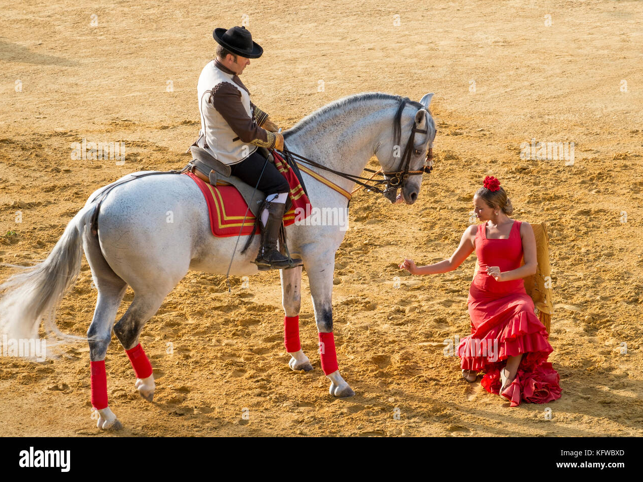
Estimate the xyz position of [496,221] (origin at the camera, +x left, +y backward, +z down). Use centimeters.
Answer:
(-166, -1310, -19)

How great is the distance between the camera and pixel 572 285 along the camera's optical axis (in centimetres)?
1759

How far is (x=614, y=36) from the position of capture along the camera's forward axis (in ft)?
118

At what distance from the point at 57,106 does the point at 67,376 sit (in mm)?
18736

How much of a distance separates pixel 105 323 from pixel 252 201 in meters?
1.68

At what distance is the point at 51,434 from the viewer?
1211cm

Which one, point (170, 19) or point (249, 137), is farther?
point (170, 19)

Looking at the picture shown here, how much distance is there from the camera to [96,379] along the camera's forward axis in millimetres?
11914

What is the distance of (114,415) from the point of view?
12250 millimetres

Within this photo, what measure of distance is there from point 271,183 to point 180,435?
7.73ft

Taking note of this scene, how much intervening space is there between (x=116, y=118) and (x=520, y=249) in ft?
61.2

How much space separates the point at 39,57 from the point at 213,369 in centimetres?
2514

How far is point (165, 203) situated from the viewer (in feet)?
37.7

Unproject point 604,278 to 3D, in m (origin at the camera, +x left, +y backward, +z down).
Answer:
(-3.64, -17.81, 0.48)

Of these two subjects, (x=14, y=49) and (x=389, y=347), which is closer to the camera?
(x=389, y=347)

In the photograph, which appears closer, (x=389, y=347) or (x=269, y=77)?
(x=389, y=347)

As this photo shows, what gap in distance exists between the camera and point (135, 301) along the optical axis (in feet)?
38.6

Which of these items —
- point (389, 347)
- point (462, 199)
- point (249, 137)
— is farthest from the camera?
point (462, 199)

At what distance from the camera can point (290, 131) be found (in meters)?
13.3

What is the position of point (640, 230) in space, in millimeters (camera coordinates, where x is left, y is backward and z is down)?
(-4670, -20234, -151)

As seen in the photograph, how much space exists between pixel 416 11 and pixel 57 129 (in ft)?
51.0

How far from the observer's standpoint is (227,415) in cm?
1284

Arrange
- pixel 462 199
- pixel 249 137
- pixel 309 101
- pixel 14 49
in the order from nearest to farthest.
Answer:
pixel 249 137, pixel 462 199, pixel 309 101, pixel 14 49
